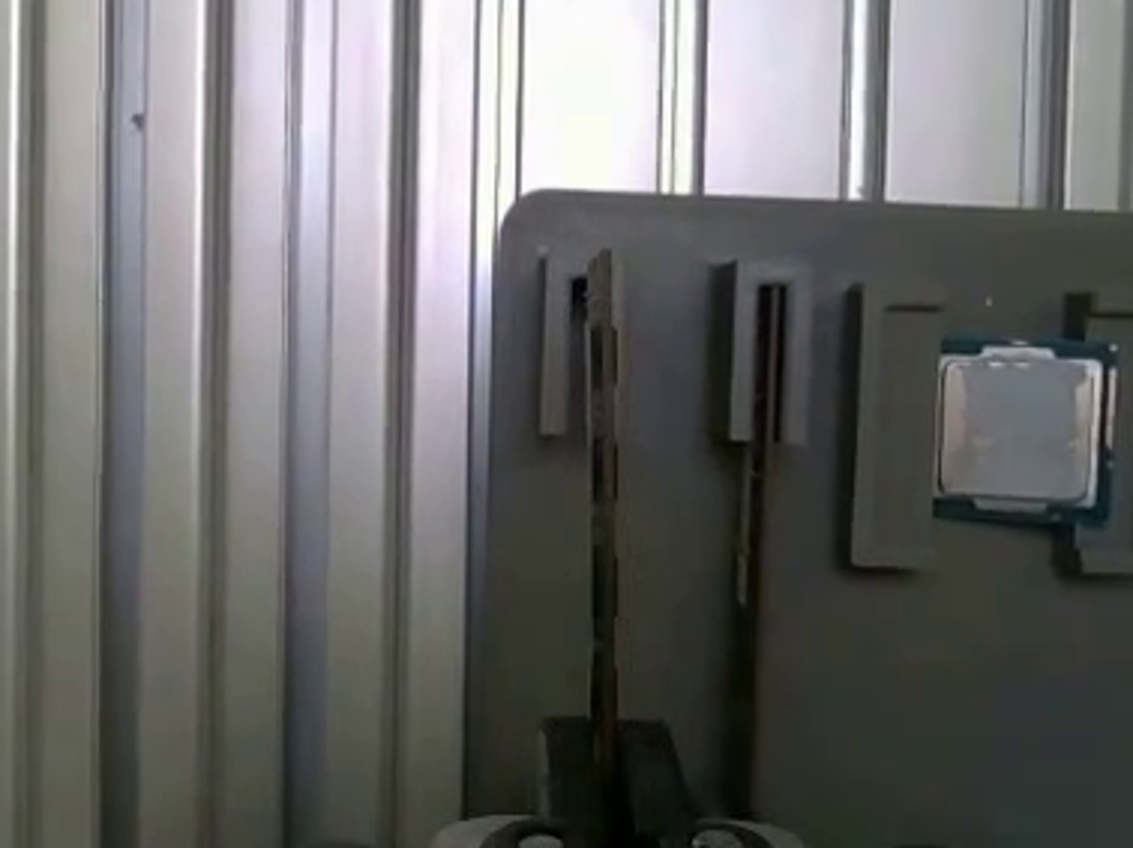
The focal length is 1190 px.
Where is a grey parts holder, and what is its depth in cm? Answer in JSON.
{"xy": [1011, 693], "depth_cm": 24.9}
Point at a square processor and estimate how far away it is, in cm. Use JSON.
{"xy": [1026, 415], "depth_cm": 23.8}
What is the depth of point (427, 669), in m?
0.254
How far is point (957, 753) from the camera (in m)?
0.250
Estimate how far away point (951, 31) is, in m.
0.251
